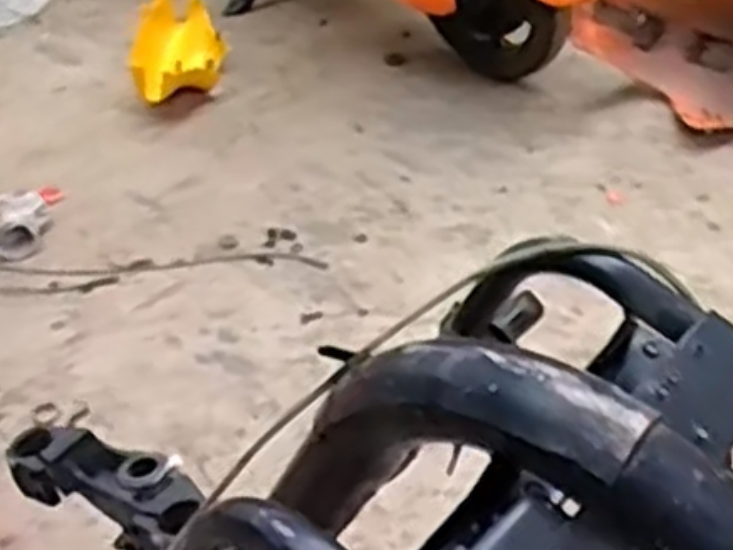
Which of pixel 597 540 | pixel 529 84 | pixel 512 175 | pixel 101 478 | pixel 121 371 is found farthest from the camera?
pixel 529 84

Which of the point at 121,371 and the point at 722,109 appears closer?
the point at 121,371

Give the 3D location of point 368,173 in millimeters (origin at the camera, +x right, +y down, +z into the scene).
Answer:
(2, -150, 1615)

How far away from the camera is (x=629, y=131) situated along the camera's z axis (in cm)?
166.2

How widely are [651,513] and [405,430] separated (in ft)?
0.369

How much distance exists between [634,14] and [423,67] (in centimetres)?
35.1

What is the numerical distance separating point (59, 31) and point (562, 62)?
2.817 ft

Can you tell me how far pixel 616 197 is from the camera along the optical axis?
1.535m

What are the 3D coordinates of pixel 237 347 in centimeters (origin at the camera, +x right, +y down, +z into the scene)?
(-15.9, 8.9, 134.5)

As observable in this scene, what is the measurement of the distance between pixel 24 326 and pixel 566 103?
931mm

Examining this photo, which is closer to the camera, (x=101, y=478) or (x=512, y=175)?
(x=101, y=478)

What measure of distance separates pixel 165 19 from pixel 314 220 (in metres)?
0.537

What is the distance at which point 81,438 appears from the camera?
691 mm

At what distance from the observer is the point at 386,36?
194.4 centimetres

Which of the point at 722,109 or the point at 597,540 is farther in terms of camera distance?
the point at 722,109

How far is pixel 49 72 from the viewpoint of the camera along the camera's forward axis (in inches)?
69.52

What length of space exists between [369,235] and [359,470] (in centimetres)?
102.7

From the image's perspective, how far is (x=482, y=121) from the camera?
1.704 metres

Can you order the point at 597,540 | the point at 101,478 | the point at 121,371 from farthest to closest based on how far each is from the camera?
the point at 121,371 → the point at 101,478 → the point at 597,540

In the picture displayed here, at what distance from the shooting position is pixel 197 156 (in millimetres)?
1602

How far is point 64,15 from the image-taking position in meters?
1.870

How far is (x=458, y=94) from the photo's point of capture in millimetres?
1766

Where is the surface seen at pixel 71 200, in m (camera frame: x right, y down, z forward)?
(-0.410, -0.104, 1.504)
